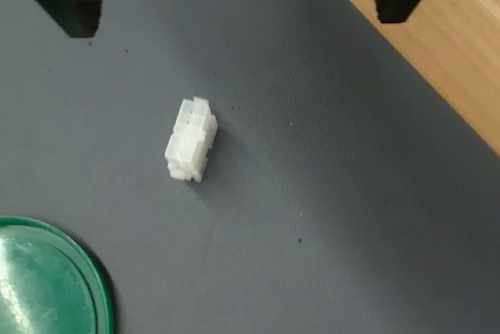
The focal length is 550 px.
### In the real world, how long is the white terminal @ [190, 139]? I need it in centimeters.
around 3.0 cm

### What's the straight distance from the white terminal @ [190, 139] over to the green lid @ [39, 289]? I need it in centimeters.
~7.5 cm

